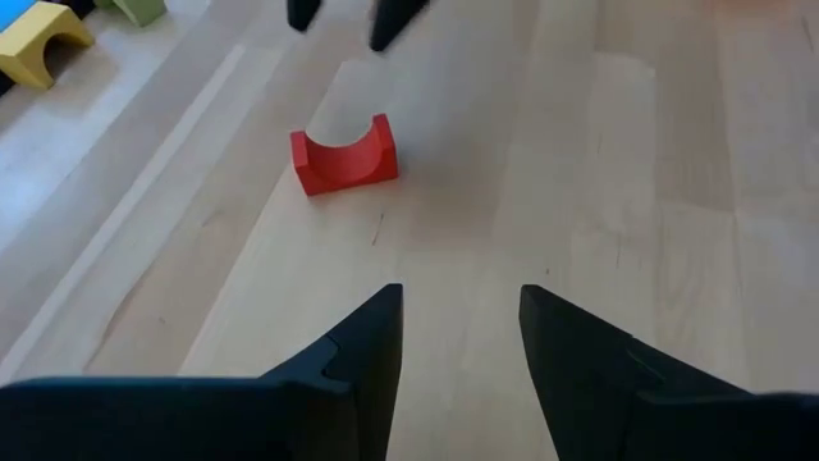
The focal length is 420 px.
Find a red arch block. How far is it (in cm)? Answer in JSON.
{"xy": [334, 168], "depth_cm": 25.8}
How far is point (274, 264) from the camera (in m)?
0.240
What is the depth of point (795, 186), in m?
0.258
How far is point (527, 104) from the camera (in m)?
0.296
